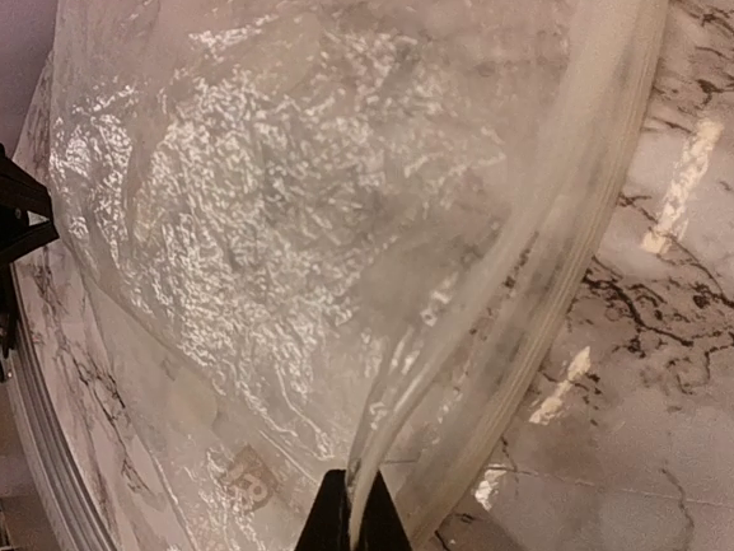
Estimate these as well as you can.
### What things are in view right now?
A clear plastic bag, a marble-patterned surface and black gripper fingers.

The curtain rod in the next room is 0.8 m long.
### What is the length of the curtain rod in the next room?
0.8 m

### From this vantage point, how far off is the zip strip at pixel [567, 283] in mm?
~86 mm

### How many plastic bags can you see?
I can see one plastic bag.

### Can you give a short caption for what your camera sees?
A clear plastic zip bag lies on a shiny marble-patterned surface, with black gripper fingers at the edges of the view.

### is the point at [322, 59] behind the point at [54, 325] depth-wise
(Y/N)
N

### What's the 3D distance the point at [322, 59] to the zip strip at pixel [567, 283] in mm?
~99 mm

